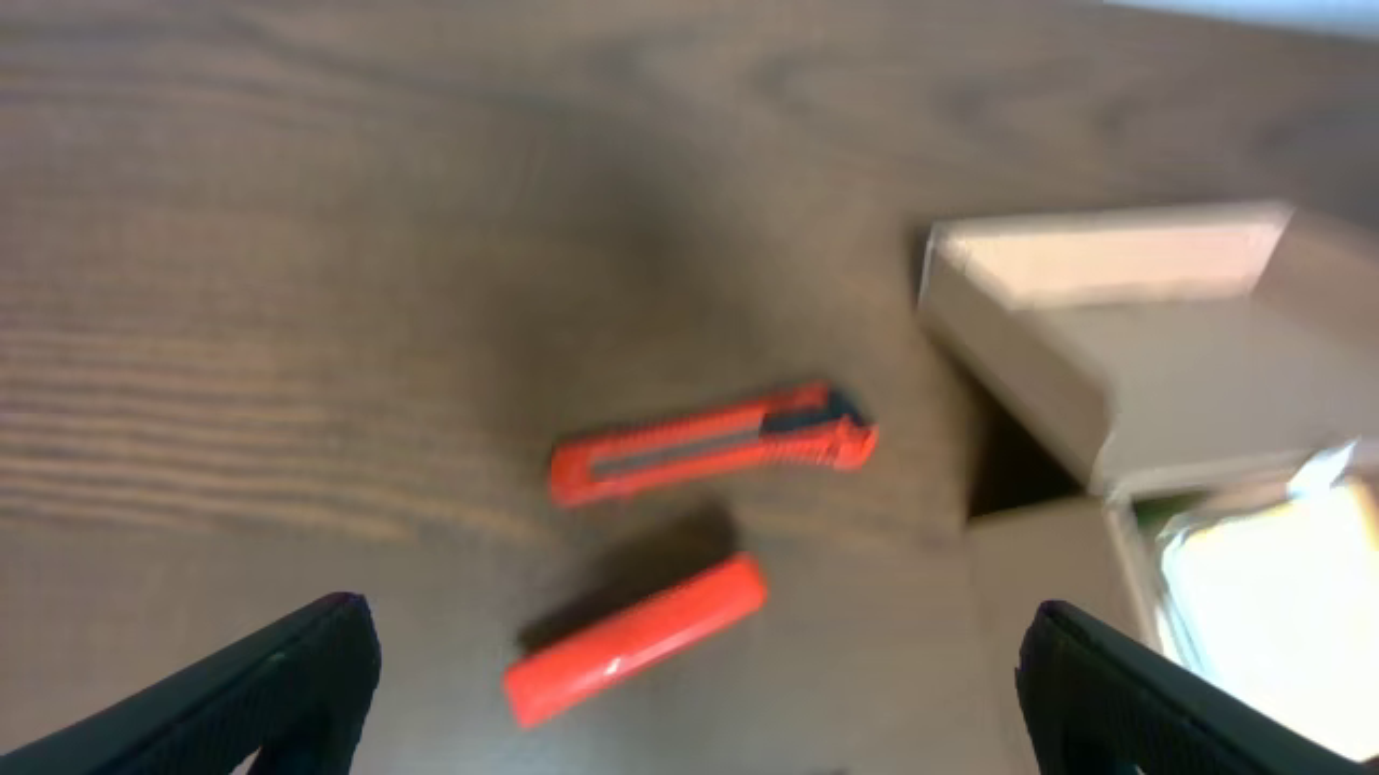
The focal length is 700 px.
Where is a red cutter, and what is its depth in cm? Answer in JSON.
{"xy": [802, 427], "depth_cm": 31.6}
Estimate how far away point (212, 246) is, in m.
0.31
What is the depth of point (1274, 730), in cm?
6.2
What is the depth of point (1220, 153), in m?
0.42
